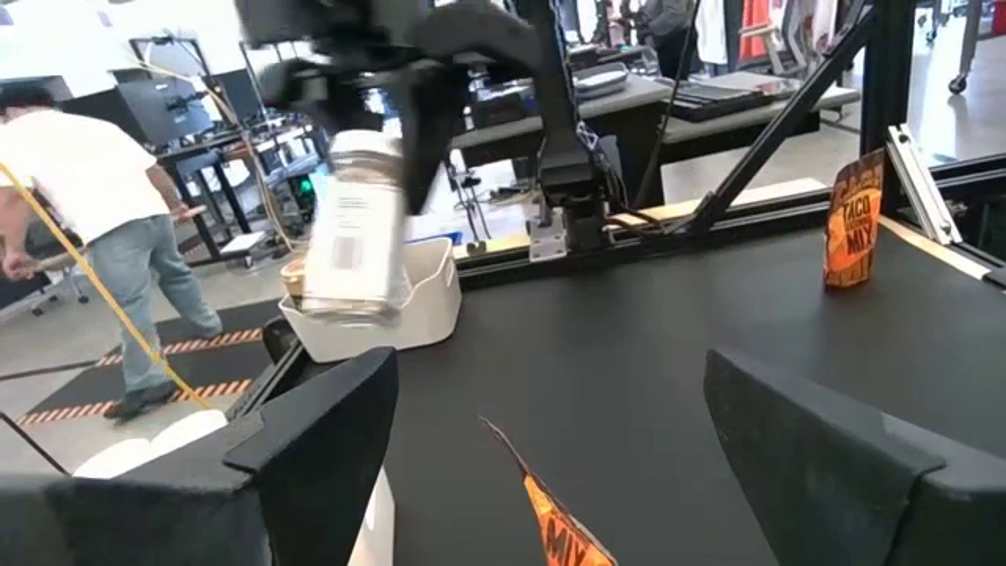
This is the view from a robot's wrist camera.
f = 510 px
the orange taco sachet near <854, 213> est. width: 46 mm.
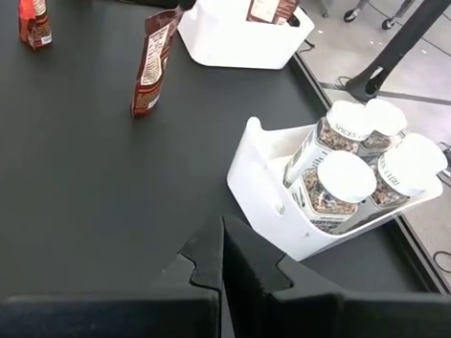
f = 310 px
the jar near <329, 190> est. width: 63 mm.
